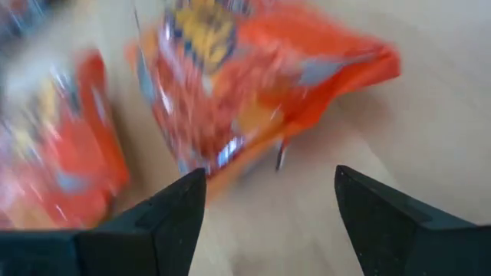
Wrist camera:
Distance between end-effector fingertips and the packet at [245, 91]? roughly 4.3 cm
